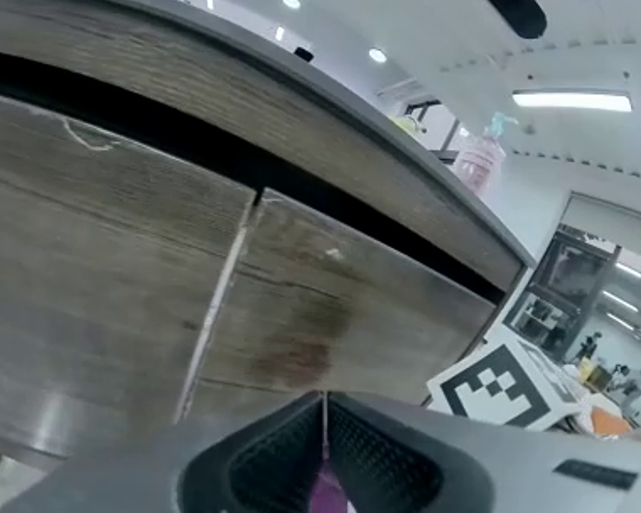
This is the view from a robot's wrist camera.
Prompt: What's the distance between the spot at pixel 339,90 and the spot at pixel 522,130 in cm? Round it. Tell me briefly.
Response: Close to 407cm.

Prompt: which is nearer, the spot at pixel 522,130 or the spot at pixel 339,90
Tell me briefly.
Response: The spot at pixel 339,90 is closer.

Prompt: At what distance from the camera does the spot at pixel 474,206 appear in cm? Round it. Tell me briefly.
Response: About 24cm from the camera.

Prompt: Compute the depth of the spot at pixel 125,135 in camera coordinates. (Unit: cm) Round it. Tell me briefly.
Response: 14cm, roughly.

Prompt: Work out how far the spot at pixel 304,157 is from the camera's viewpoint. (Unit: cm) Round it. Tell me briefly.
Response: 18cm.

Prompt: Work out how far the spot at pixel 169,277 is from the camera's viewpoint. (Unit: cm) Round it. Tell me briefly.
Response: Somewhere near 18cm.

